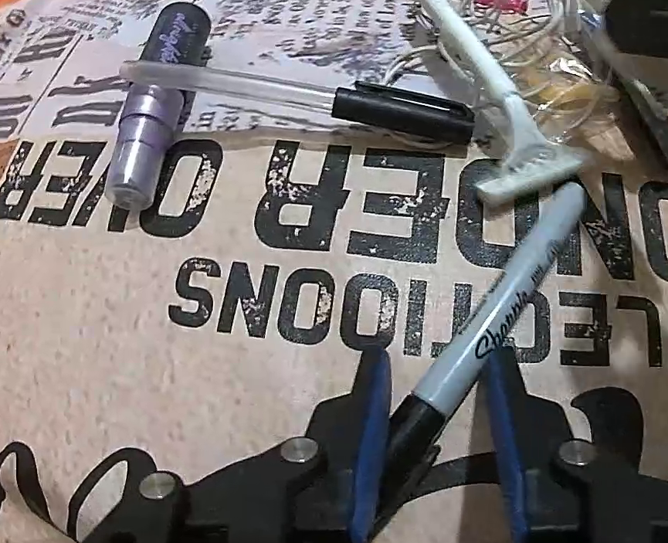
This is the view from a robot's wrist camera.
Camera-to-point at <609, 242> range? No need to be exact. Reply in plain English. -> It's 13 centimeters away.
Camera-to-point at <161, 96> range? No need to be exact. Reply in plain English. -> It's 16 centimeters away.
Camera-to-marker located at <503, 302> range? No need to be exact. Reply in plain English. -> It's 13 centimeters away.
Camera-to-bedspread located at <78, 364> range? No need to be exact. Reply in plain English. -> It's 14 centimeters away.
